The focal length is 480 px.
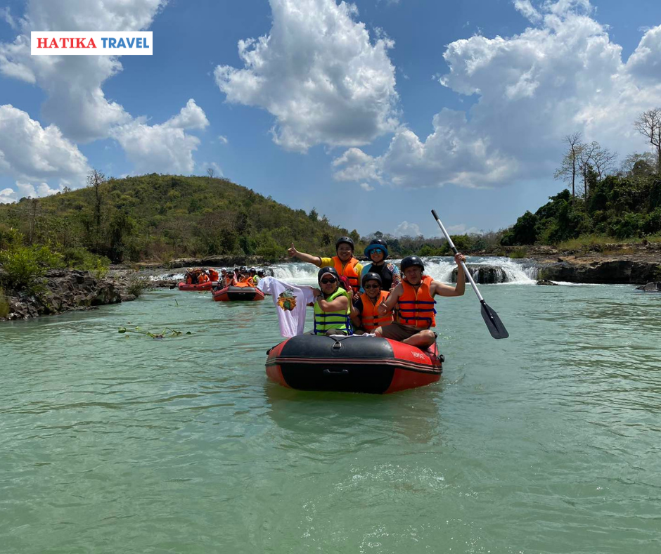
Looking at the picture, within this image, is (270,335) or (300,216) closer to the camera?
(270,335)

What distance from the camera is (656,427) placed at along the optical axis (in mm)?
4266

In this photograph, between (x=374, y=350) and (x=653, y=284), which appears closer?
(x=374, y=350)

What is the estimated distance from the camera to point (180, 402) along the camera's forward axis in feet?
16.9

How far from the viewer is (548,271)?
79.6 ft

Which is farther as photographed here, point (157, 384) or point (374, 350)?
point (157, 384)

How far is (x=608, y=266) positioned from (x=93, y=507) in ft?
77.6

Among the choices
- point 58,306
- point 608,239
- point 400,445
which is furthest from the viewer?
point 608,239

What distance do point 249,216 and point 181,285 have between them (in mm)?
45543

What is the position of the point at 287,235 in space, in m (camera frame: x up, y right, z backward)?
(5.44, -5.62, -62.38)

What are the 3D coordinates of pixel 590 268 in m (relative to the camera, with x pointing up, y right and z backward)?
(0.38, 12.19, -22.52)

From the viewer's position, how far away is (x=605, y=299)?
15.2 metres

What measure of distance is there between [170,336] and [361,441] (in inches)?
253

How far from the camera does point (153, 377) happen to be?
247 inches

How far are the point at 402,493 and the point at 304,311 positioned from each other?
11.3ft

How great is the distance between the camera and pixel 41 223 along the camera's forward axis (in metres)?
27.8

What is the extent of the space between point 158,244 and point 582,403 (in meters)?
43.5

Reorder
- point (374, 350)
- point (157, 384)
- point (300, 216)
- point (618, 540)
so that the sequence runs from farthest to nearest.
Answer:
point (300, 216) → point (157, 384) → point (374, 350) → point (618, 540)

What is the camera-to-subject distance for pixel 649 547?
2.57 meters

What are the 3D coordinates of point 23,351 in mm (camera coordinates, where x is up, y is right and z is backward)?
(-1223, -5012, -7836)

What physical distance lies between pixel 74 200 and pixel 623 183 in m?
66.8

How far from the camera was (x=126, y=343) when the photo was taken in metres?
8.62

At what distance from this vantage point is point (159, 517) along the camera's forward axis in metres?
2.93
